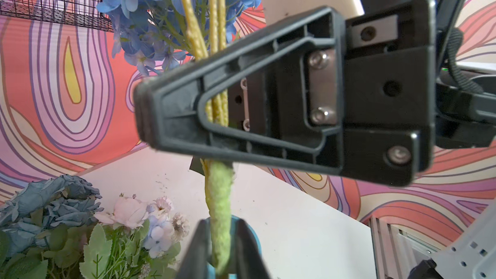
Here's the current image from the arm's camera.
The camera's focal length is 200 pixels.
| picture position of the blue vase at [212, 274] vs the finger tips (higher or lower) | Lower. |
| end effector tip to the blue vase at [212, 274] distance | 20 mm. |
